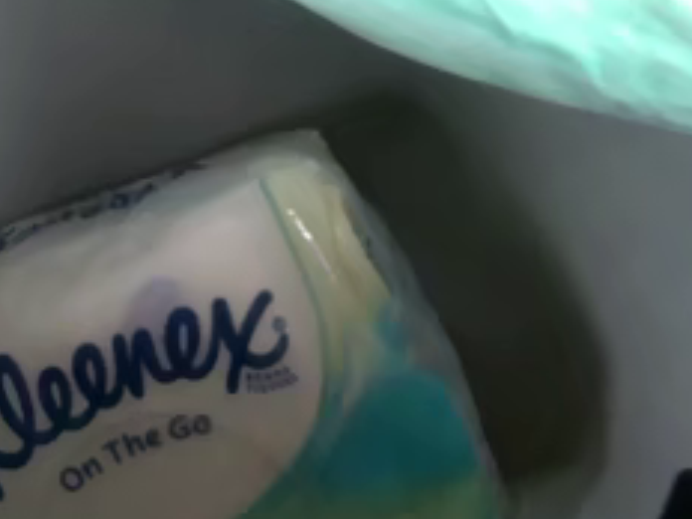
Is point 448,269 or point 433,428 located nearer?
point 433,428

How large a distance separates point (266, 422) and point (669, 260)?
0.187 feet

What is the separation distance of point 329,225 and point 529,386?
4.5 centimetres

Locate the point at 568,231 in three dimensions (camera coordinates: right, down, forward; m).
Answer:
(0.024, -0.003, 0.114)

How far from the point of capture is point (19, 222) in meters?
0.101

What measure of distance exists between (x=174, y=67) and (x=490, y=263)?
0.136 feet

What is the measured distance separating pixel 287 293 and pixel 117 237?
0.015 metres

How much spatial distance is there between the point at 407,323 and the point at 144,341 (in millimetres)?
22

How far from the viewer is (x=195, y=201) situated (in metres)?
0.081

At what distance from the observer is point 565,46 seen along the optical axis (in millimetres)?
86

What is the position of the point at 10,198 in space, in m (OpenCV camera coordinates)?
(-0.036, -0.006, 0.100)

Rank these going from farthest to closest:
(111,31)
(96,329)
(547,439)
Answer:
(547,439)
(111,31)
(96,329)

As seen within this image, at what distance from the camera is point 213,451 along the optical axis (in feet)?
0.265

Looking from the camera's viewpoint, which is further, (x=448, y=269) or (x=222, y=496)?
(x=448, y=269)

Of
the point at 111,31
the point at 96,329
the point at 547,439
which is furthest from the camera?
the point at 547,439

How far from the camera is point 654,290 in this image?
118mm

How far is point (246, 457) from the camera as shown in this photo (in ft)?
0.267

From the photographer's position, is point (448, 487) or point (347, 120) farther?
point (347, 120)

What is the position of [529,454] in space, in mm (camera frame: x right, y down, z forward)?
(20, 22, 119)

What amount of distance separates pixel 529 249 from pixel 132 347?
0.170 feet

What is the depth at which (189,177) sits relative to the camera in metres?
0.085

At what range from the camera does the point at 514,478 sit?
0.120m

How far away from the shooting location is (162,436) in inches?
3.14
